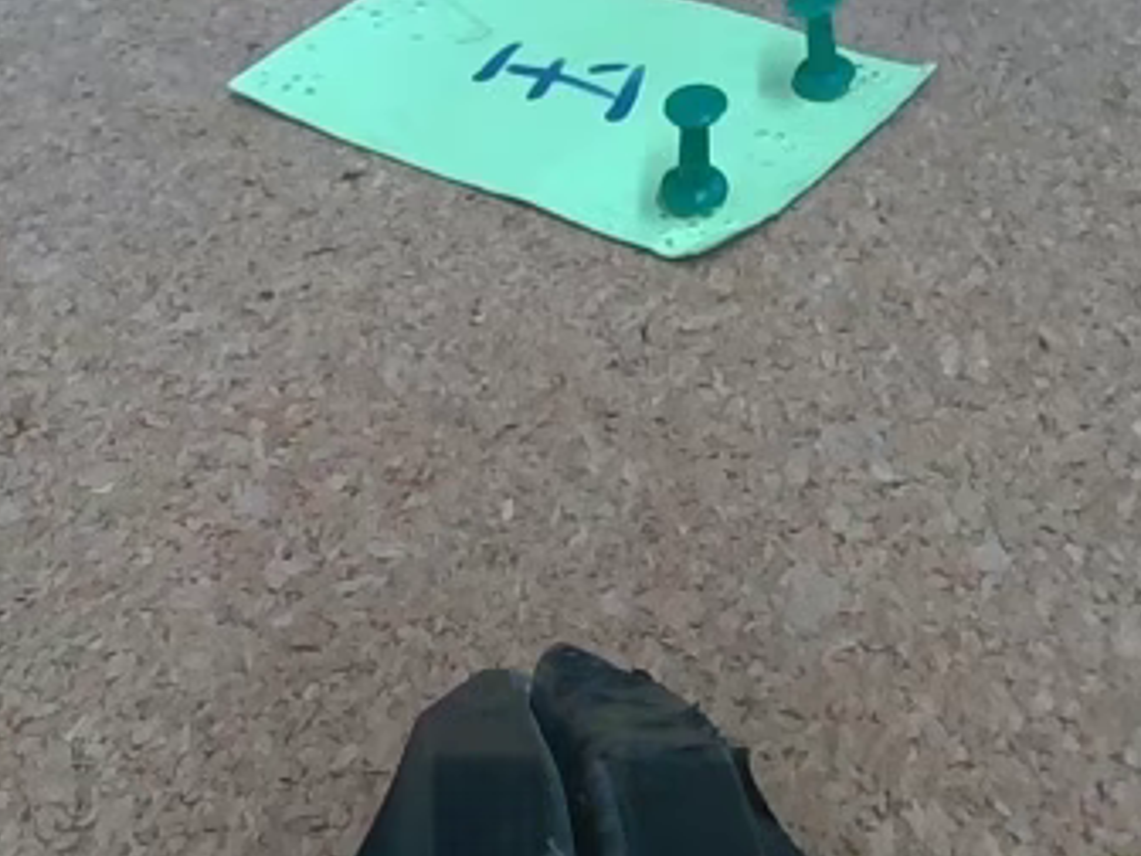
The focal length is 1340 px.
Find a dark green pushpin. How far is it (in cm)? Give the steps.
Position in the image: (694, 188)
Edges: (694, 86), (694, 215)
Size in the image = 215 - 86 = 129 px
Real size: about 1.4 cm
Distance from the camera = focal length * real size / size in the image = 1340 * 1.4 / 129 = 14.5 cm
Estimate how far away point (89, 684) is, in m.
0.115
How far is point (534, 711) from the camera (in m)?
0.093
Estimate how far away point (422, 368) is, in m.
0.138
